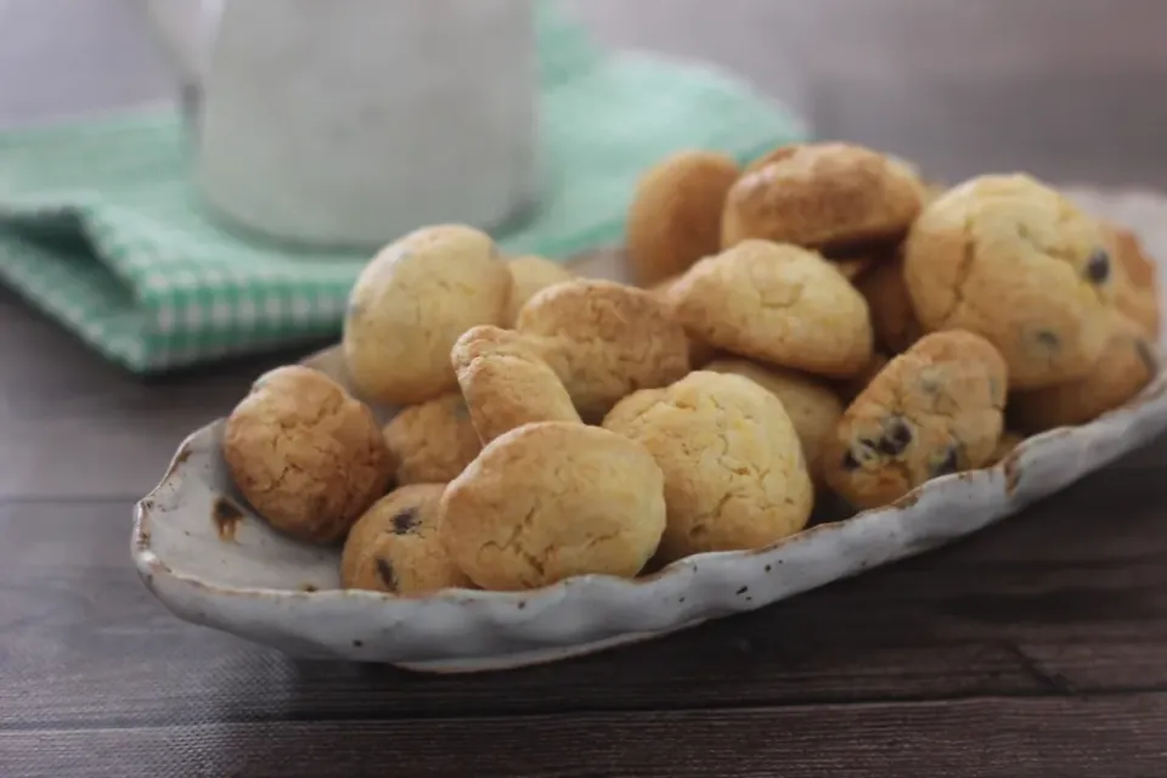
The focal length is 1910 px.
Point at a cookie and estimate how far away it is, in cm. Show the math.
Pixel: (553, 507)
Edge pixels: (441, 526), (663, 488)
Apparent size = sqrt((663 - 441)**2 + (526 - 488)**2) = 225 px
Physical size ~ 4.1 cm
Distance from the camera = focal length * physical size / apparent size = 1910 * 4.1 / 225 = 34.8 cm
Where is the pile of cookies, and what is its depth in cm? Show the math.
Pixel: (697, 370)
Edge pixels: (237, 472), (1156, 275)
Apparent size = sqrt((1156 - 237)**2 + (472 - 275)**2) = 940 px
Physical size ~ 19.5 cm
Distance from the camera = focal length * physical size / apparent size = 1910 * 19.5 / 940 = 39.6 cm
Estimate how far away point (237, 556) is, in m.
0.373
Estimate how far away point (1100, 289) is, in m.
0.409
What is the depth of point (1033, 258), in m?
0.403
